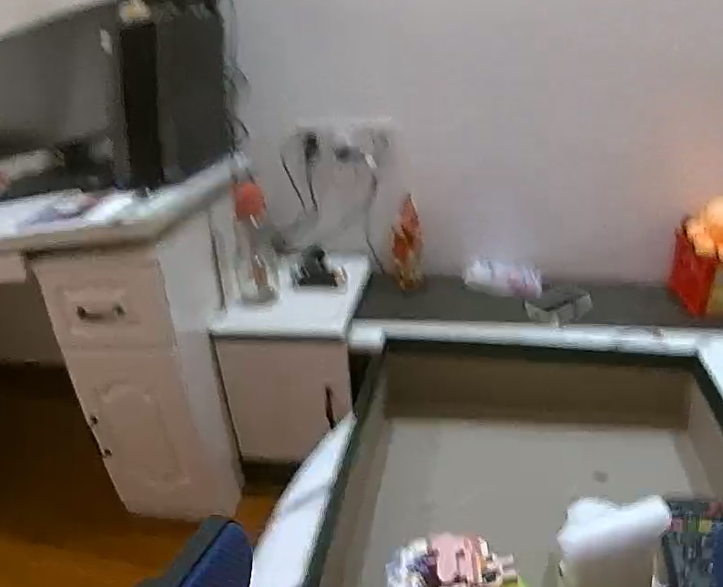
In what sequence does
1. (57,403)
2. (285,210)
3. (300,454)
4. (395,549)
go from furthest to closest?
(57,403)
(285,210)
(300,454)
(395,549)

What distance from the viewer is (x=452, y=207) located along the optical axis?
1.359m

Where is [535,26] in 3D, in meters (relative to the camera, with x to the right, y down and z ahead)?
(0.368, -0.626, 1.146)

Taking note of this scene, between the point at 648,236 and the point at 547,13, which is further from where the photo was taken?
the point at 648,236

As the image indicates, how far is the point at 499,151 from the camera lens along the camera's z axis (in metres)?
1.284

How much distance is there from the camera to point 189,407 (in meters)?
1.068

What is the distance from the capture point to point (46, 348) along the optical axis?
70.13 inches

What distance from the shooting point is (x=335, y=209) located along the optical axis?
1394mm

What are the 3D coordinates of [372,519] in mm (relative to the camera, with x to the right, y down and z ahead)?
(3, 127, 301)

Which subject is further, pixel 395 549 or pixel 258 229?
pixel 258 229

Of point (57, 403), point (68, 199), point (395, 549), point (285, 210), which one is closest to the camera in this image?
point (395, 549)

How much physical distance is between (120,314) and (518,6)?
1056 millimetres

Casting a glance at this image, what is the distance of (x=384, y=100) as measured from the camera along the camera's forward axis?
1281mm

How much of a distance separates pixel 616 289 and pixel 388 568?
123.0cm

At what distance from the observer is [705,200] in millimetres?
1224

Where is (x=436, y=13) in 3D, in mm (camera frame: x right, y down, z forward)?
(143, -650, 1175)

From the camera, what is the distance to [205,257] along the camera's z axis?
3.733ft

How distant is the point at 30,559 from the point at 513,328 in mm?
1291

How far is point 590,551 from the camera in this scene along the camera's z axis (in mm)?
214

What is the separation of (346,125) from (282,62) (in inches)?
8.93

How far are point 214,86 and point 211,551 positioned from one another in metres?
1.257

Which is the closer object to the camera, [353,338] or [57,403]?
[353,338]

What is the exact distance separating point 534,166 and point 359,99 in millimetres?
447
